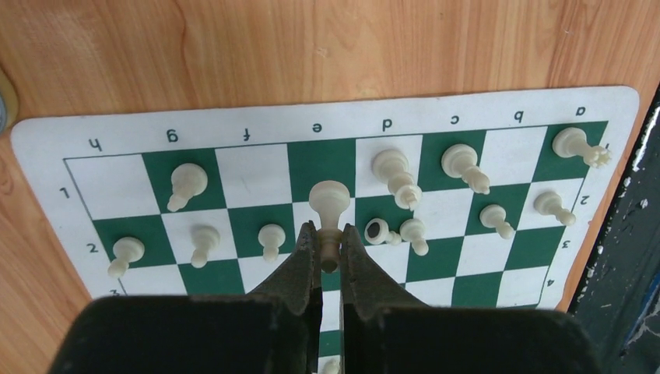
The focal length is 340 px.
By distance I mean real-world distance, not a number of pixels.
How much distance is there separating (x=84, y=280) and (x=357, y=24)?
0.712ft

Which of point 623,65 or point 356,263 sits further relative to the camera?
point 623,65

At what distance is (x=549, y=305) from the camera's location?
0.890 feet

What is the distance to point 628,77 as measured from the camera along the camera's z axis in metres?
0.183

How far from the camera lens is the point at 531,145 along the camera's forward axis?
0.640ft

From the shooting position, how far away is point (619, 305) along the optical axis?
28.6 centimetres

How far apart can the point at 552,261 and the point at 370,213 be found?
150mm

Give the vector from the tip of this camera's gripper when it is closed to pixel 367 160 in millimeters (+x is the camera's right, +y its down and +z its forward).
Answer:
(19, -34, 38)

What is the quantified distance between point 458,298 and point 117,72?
25.7cm

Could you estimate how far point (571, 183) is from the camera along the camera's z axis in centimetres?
21.3

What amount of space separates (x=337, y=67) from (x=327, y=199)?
65 millimetres

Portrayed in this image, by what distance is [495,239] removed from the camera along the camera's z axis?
0.229 meters

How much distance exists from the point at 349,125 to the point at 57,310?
222mm

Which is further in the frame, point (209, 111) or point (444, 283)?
point (444, 283)

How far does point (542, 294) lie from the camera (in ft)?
0.857

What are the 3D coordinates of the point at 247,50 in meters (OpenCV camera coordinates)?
(-0.041, -0.064, 0.154)

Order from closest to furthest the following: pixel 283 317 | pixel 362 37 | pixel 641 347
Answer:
pixel 283 317
pixel 362 37
pixel 641 347

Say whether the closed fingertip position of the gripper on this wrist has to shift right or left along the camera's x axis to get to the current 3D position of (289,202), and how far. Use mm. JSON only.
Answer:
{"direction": "left", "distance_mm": 26}

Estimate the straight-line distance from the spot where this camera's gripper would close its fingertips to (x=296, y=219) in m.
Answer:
0.056

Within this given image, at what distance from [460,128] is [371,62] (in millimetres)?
62

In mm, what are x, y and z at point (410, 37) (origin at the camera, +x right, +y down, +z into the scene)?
(36, -73, 160)

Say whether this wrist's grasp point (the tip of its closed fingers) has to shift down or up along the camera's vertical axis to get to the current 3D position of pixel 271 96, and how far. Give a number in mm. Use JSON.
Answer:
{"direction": "up", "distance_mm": 64}

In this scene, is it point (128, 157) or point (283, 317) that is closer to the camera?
point (283, 317)

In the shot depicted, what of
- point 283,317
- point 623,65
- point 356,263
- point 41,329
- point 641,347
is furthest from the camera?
point 641,347

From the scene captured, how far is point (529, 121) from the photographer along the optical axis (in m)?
0.188

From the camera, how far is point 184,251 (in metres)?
0.203

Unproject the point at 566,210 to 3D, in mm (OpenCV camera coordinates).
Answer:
(139, 12, 201)
